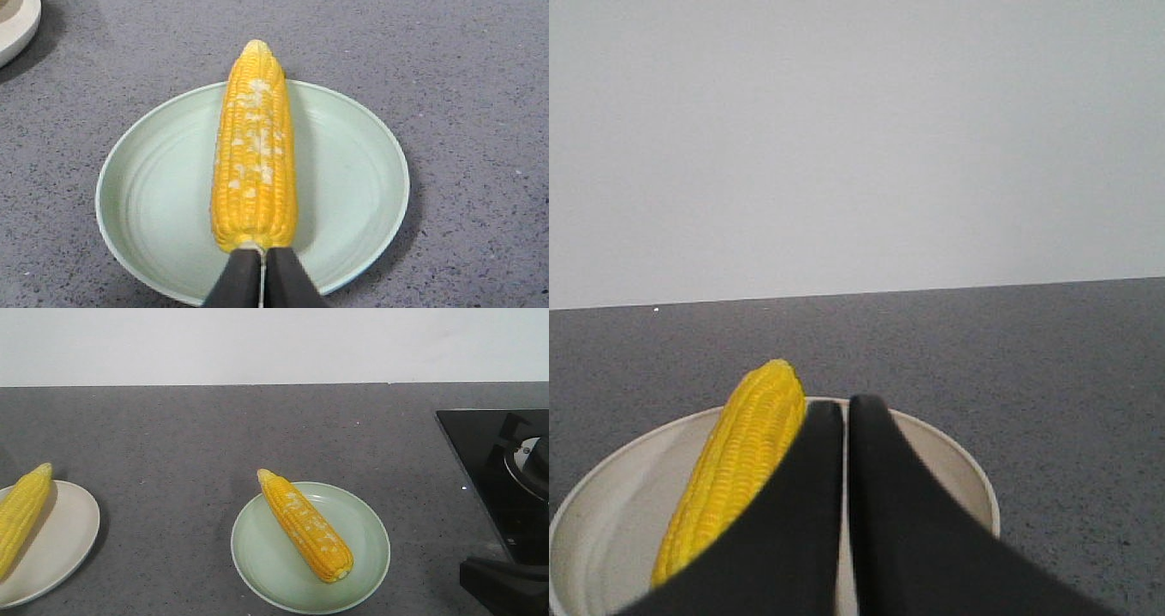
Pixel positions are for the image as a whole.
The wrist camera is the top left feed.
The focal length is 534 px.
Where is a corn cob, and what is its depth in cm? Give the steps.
Location: (255, 152)
Edge pixels: (216, 147), (294, 145)
Size in the image = √((294 - 216)² + (147 - 145)²) = 78 px
Actual size ≈ 4.5 cm
Depth = focal length × actual size / size in the image = 534 × 4.5 / 78 = 30.8 cm
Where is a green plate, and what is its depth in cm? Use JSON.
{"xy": [357, 181], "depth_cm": 33.5}
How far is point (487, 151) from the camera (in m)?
0.356
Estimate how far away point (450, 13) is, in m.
0.479
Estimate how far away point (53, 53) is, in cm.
47.7
